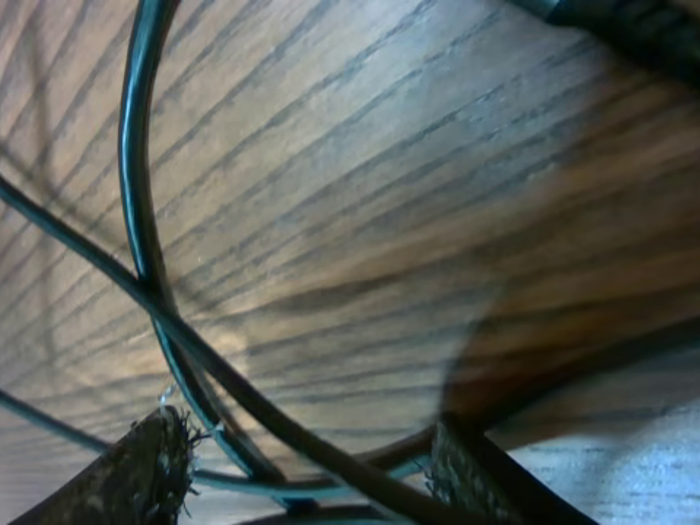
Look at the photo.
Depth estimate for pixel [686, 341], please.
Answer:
Roughly 77 mm.
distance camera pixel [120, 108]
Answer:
Roughly 102 mm.
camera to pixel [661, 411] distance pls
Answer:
Roughly 83 mm.
